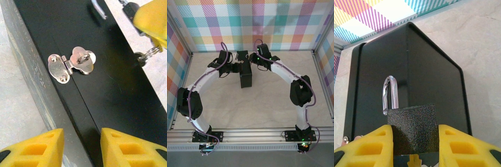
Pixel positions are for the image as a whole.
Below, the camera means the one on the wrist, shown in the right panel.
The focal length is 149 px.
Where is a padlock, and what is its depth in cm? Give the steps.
Pixel: (412, 128)
Opposite edges: (387, 118), (434, 109)
Apparent size = sqrt((434 - 387)**2 + (118 - 109)**2) = 48 px
Actual size ~ 3.0 cm
Depth = focal length * actual size / apparent size = 149 * 3.0 / 48 = 9.3 cm
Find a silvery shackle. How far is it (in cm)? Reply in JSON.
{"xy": [388, 93], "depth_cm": 12.8}
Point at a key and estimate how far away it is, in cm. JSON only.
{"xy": [414, 161], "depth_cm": 8.5}
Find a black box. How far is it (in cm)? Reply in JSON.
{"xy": [407, 66], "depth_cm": 12.8}
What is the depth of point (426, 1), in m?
0.354
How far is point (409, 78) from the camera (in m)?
0.124
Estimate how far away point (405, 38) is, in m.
0.138
